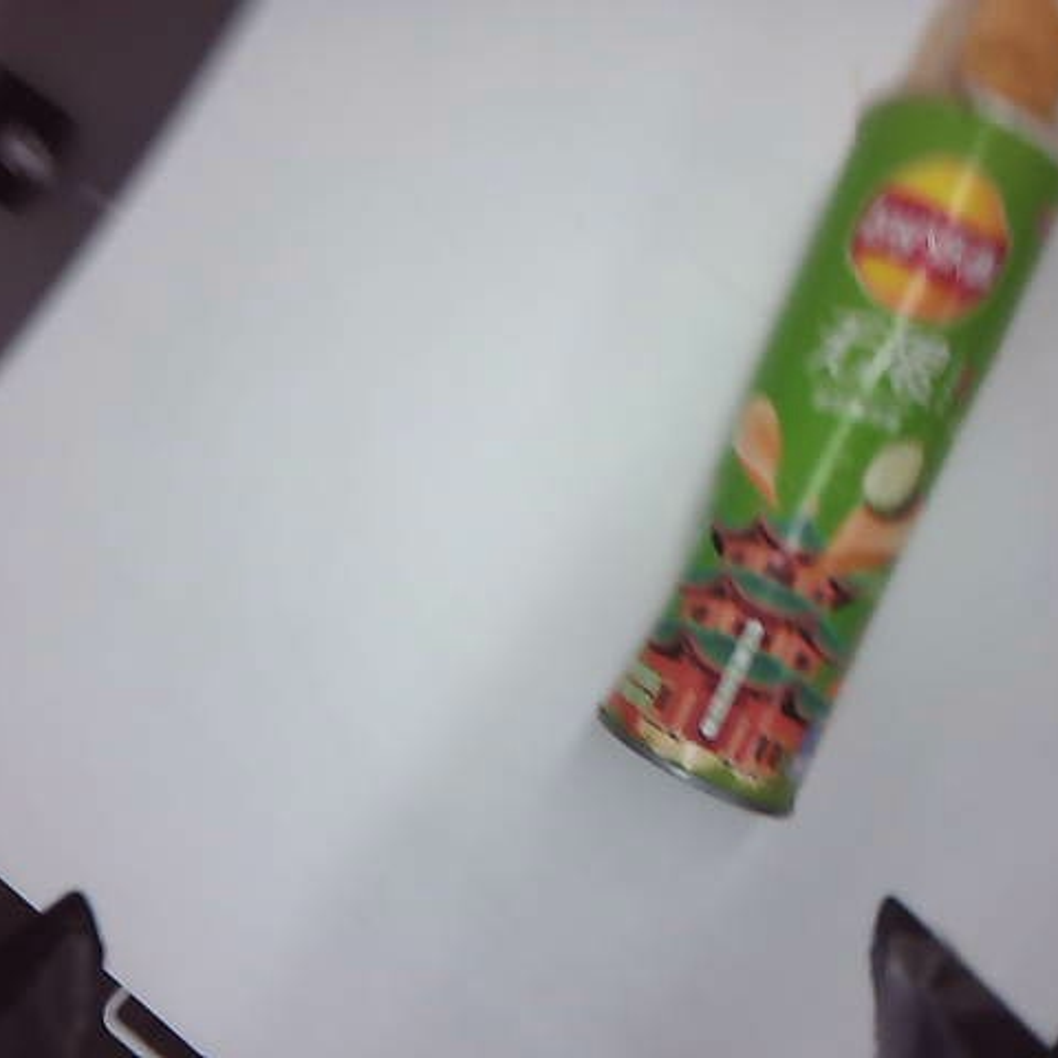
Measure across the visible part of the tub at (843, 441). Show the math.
Real size: about 6.1 cm
Edge pixels: (767, 340), (958, 427)
Size in the image = sqrt((958 - 767)^2 + (427 - 340)^2) = 210 px
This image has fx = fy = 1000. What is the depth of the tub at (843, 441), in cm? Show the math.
Depth = focal length * real size / size in the image = 1000 * 6.1 / 210 = 29.0 cm
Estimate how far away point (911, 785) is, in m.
0.344
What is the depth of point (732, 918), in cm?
35.1
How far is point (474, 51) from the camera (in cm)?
37.9
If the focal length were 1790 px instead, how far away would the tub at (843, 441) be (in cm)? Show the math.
Depth = focal length * real size / size in the image = 1790 * 6.1 / 210 = 52.0 cm
